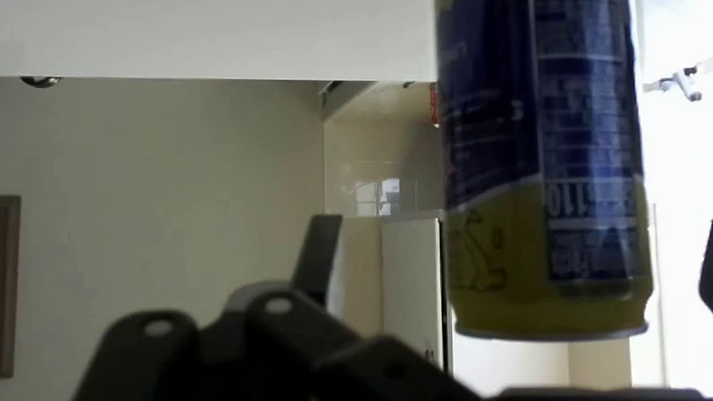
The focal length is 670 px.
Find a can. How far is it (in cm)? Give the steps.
Location: (540, 90)
Edge pixels: (438, 91), (635, 82)
Size in the image = sqrt((635 - 438)^2 + (91 - 82)^2) = 197 px
Real size ≈ 5.3 cm
Depth = focal length * real size / size in the image = 670 * 5.3 / 197 = 18.0 cm
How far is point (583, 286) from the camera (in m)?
0.163
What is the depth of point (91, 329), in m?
2.305
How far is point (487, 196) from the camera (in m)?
0.174
